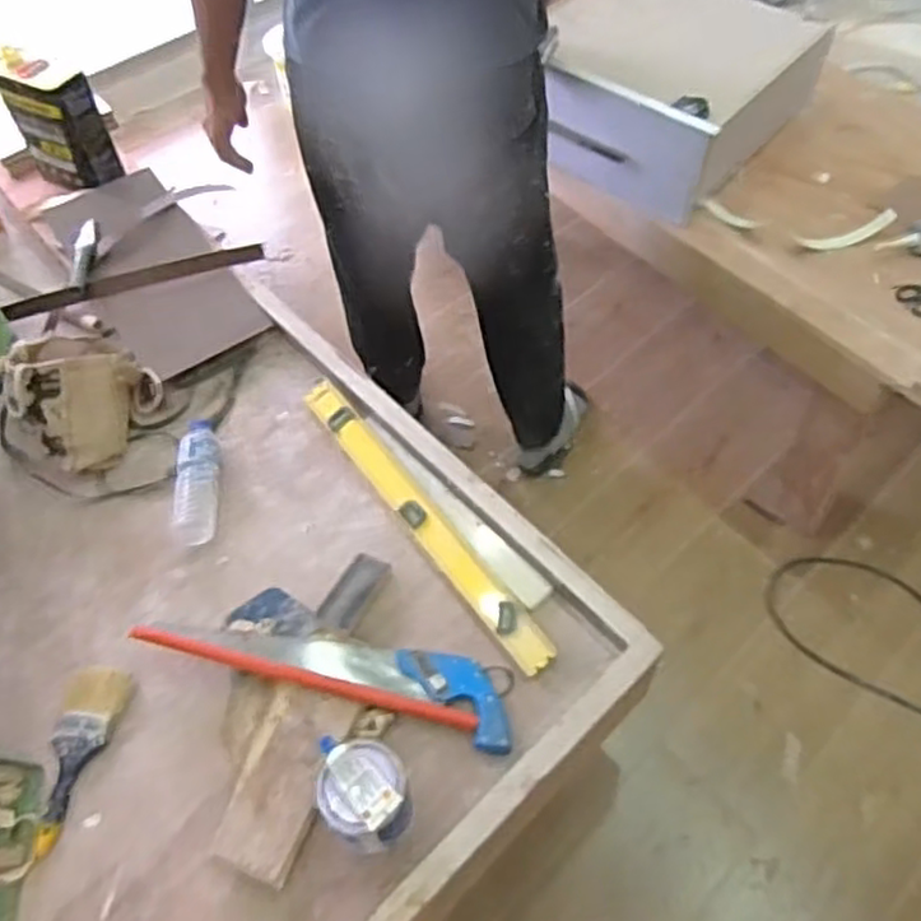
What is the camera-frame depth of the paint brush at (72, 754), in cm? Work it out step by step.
Edge pixels: (127, 672), (33, 860)
Real size across the line of sight ≈ 26.4 cm
Size in pixels = √((127 − 33)² + (860 − 672)²) = 210 px
Focal length ≈ 840 px
Distance from the camera = focal length × real size ÷ size in pixels = 840 × 26.4 ÷ 210 = 105.6 cm
